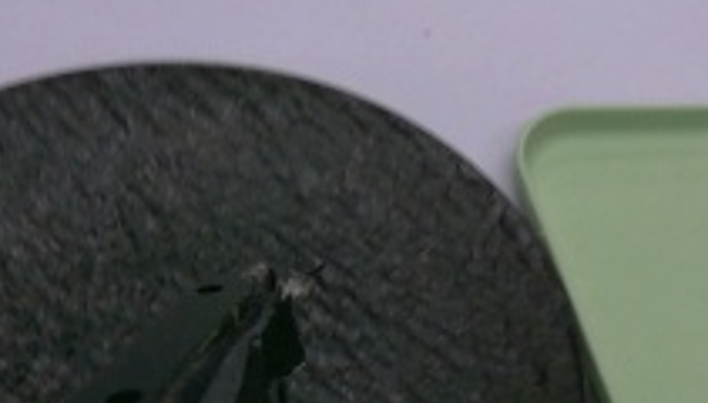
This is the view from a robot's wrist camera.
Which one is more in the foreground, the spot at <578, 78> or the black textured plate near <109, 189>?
Looks like the black textured plate near <109, 189>.
